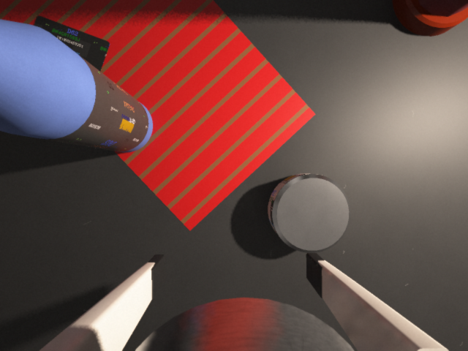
Along the gripper's pointing direction, how far is the fingertip plane from the can? Tell me briefly.
Roughly 8.2 cm.
What planar move lines the claw up with the can, no forward motion? Answer in a sentence.
It needs 7.9 cm right and 2.4 cm up.
Operator question: is the bottle to the gripper's left in this view? (Y/N)
Y.
Which side would I find the surface at 276,5 on relative to my fingers, left or right? Tell me briefly.
Right, I think.
